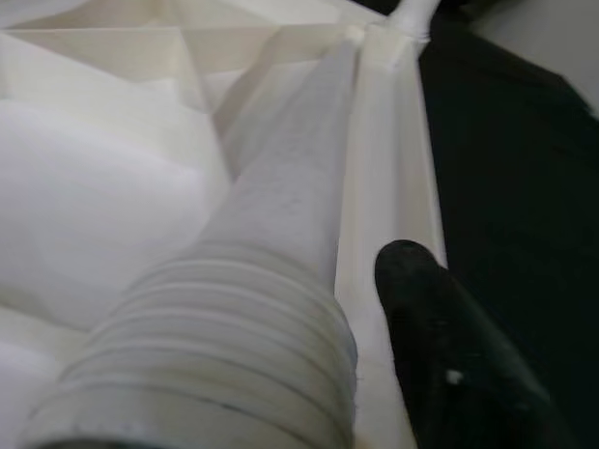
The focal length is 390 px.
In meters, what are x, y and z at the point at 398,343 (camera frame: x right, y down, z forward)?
(0.021, 0.025, 0.082)

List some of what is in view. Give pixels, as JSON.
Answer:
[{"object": "loose white table leg", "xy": [274, 232]}]

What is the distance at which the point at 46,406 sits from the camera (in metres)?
0.068

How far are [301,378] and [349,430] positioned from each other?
0.015 metres

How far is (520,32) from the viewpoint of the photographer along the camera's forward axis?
0.806 m

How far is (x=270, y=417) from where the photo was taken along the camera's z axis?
0.066m

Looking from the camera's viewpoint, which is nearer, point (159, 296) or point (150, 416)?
point (150, 416)

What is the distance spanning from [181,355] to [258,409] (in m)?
0.016

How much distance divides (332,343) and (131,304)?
4.4 cm

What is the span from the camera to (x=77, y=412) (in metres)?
0.065

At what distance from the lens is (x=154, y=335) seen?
74 millimetres

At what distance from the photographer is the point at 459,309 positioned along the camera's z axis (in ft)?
0.233

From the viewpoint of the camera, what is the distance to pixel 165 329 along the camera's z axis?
0.075 metres

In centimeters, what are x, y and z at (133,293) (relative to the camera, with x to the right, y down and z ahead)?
(-3.8, 1.6, 9.1)

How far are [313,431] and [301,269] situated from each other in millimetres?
37

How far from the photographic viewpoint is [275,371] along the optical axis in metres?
0.071
